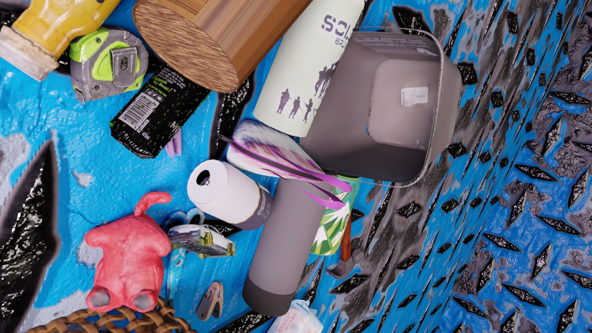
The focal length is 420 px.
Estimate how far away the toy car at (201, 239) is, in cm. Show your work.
Edge pixels: (171, 243), (234, 243)
Real size across the view ≈ 8.0 cm
Apparent size = 234 - 171 = 63 px
Distance from the camera = focal length · real size / apparent size = 420 · 8.0 / 63 = 53.3 cm
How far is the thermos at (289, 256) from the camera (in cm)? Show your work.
Edge pixels: (305, 182), (261, 313)
Real size across the view ≈ 21.8 cm
Apparent size = √((305 - 261)² + (313 - 182)²) = 138 px
Distance from the camera = focal length · real size / apparent size = 420 · 21.8 / 138 = 66.3 cm
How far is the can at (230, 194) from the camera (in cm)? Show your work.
Edge pixels: (192, 172), (266, 221)
Real size across the view ≈ 11.3 cm
Apparent size = √((266 - 192)² + (221 - 172)²) = 89 px
Distance from the camera = focal length · real size / apparent size = 420 · 11.3 / 89 = 53.3 cm
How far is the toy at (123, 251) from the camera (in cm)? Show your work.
Edge pixels: (146, 193), (146, 312)
Real size across the view ≈ 13.1 cm
Apparent size = 312 - 193 = 119 px
Distance from the camera = focal length · real size / apparent size = 420 · 13.1 / 119 = 46.2 cm
